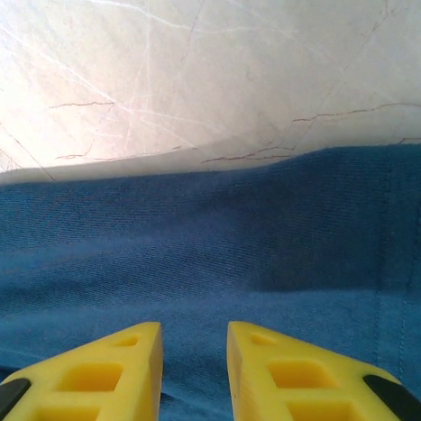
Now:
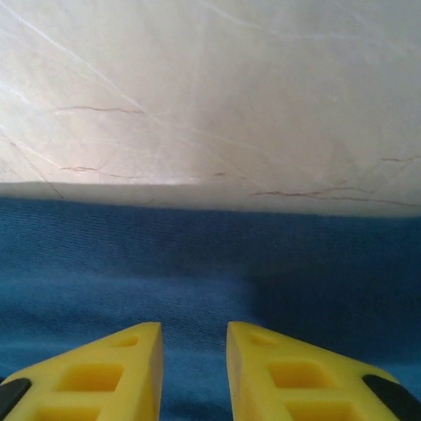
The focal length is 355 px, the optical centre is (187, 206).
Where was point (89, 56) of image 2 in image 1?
[70, 63]
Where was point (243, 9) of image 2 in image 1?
[175, 16]
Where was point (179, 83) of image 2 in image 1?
[137, 76]
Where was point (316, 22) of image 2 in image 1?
[227, 20]
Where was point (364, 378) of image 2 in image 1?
on the gripper
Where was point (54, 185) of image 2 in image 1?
[51, 173]
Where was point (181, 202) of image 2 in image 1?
[150, 176]
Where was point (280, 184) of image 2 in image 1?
[223, 150]
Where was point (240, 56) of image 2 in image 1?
[178, 51]
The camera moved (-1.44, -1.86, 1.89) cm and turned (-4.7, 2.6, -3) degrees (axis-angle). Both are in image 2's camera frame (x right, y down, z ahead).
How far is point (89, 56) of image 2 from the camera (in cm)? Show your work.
In image 1: (70, 63)
Lens distortion: small
Without the rotation = (70, 63) rotated by (4.7, -2.6, 3) degrees = (56, 18)
Parallax in y = 18 - 56 = -38 px
Pixels from centre = 18 - 206 = -188 px
Depth = (focal length · move down - pixels from centre · move ahead) / parallax = (355 · (-1.86) - (-188) · 1.89) / (-38) = (-660.3 - (-355.32)) / (-38) = -304.98 / (-38) = 8.0 cm
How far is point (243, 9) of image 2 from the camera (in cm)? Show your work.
In image 1: (175, 16)
Lens distortion: small
Without the rotation = (175, 16) rotated by (4.7, -2.6, 3) degrees = (169, -25)
Parallax in x = 169 - 243 = -74 px
Pixels from centre = 169 - 187 = -18 px
Depth = (focal length · move right - pixels from centre · move ahead) / parallax = (355 · (-1.44) - (-18) · 1.89) / (-74) = (-511.2 - (-34.02)) / (-74) = -477.18 / (-74) = 6.4 cm
